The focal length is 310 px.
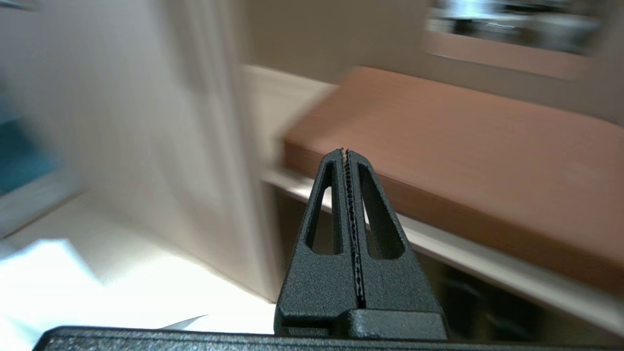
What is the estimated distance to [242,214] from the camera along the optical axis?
0.654m

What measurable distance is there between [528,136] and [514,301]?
0.426 m

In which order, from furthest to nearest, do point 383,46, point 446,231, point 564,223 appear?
1. point 383,46
2. point 446,231
3. point 564,223

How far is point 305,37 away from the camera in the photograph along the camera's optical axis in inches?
38.23

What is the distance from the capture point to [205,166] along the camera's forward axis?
2.020ft

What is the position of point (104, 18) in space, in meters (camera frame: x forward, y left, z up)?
(0.498, 0.344, 0.262)

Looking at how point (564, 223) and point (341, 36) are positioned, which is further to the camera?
point (341, 36)

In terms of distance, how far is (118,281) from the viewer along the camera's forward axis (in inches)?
38.47

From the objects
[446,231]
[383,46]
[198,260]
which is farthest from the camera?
[198,260]

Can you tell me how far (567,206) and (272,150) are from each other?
59.5 centimetres

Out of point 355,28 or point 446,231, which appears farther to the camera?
point 355,28

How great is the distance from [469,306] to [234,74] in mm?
778

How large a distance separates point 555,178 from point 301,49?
0.778 metres

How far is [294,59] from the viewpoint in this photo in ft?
3.417

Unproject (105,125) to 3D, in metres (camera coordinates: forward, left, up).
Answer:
(0.730, 0.500, 0.128)

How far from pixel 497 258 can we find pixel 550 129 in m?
0.328

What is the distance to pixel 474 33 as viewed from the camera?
0.743m

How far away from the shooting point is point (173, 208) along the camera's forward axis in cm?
81.7

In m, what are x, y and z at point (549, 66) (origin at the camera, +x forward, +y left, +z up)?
(0.710, -0.540, 0.261)

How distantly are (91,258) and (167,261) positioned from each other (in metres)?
0.285

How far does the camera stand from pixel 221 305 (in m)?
0.894

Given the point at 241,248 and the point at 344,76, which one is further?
the point at 344,76

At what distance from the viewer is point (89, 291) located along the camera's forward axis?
961 mm
